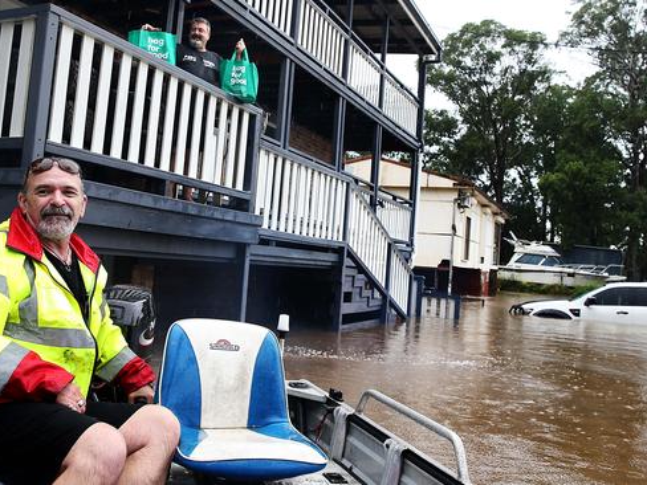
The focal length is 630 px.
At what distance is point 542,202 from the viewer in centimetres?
4432

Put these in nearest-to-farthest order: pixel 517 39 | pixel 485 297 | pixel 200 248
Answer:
pixel 200 248
pixel 485 297
pixel 517 39

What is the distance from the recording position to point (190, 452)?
276 cm

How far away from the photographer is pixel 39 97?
4.00 m

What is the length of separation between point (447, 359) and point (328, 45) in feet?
18.7

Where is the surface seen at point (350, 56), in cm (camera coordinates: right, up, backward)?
(50, 348, -1175)

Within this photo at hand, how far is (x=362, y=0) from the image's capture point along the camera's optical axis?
13025 mm

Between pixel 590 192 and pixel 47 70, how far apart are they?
117 ft

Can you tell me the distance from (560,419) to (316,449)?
3.72 meters

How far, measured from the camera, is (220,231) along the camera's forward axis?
6.19 meters

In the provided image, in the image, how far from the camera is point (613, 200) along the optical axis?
117 ft

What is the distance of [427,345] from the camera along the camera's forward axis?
1023 cm

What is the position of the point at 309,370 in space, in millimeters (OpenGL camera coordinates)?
(-157, -1420, -6973)

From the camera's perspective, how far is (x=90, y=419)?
2175 millimetres

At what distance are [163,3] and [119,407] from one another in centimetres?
615

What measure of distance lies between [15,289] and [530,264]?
3704cm

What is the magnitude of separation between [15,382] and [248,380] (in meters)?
1.49

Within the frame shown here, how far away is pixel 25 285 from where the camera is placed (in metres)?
2.30

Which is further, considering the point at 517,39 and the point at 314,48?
the point at 517,39

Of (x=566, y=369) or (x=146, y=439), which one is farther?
(x=566, y=369)

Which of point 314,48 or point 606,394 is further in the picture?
point 314,48

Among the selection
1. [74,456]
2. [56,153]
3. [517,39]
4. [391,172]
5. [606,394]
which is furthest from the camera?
[517,39]

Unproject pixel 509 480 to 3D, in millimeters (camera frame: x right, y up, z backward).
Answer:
(1179, -1509, -4041)
